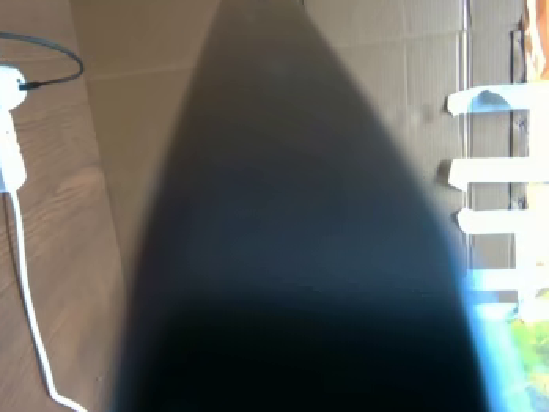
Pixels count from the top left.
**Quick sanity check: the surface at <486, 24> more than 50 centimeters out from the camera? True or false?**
true

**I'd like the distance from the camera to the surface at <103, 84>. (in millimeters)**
roughly 1003 millimeters

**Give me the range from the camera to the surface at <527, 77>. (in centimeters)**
roughly 102.3 centimeters

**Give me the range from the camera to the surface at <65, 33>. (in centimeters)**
roughly 91.0 centimeters

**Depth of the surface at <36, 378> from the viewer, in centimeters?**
roughly 66.9 centimeters

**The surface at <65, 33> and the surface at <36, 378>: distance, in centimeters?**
roughly 61.0 centimeters

